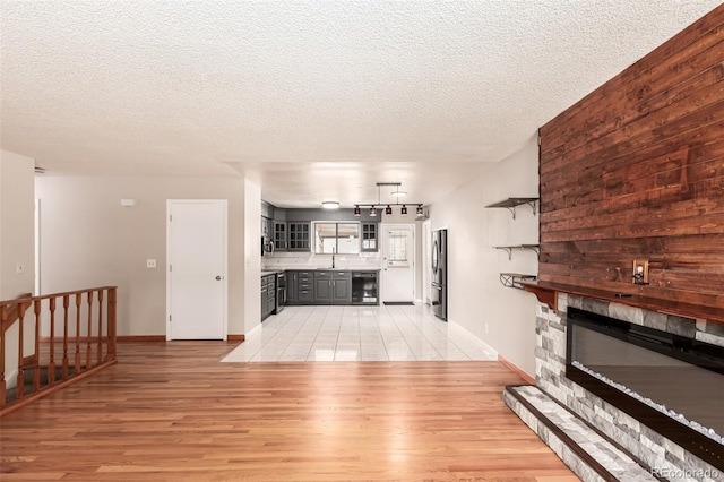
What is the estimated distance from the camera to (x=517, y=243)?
14.3ft

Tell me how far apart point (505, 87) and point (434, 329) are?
4825mm

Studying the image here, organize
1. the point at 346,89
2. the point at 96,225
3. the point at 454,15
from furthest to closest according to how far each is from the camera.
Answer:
the point at 96,225 > the point at 346,89 > the point at 454,15

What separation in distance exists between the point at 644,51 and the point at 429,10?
129cm

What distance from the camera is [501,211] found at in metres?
4.79

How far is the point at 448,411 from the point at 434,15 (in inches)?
116

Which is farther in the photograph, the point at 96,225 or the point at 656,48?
the point at 96,225

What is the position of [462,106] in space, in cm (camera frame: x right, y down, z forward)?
(75, -101, 301)

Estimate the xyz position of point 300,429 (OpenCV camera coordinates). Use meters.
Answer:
(-0.47, 1.45, 3.08)

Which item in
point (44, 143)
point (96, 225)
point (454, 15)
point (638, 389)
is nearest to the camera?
point (454, 15)

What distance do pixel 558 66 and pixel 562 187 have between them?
1139mm

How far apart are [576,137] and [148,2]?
9.36 ft

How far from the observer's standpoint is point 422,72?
2.44 m

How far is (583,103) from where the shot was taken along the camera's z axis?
9.53ft

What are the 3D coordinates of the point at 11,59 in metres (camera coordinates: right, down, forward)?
(-1.98, -1.02, 2.26)

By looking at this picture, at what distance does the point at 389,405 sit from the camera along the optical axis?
3502 mm

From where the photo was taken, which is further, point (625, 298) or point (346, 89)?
point (346, 89)

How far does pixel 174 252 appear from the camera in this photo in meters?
5.92

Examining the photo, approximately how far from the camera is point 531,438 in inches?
114

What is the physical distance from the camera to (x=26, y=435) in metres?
3.00

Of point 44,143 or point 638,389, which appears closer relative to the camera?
point 638,389

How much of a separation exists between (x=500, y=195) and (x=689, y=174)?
2920 mm

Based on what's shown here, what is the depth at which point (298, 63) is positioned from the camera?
2318 millimetres
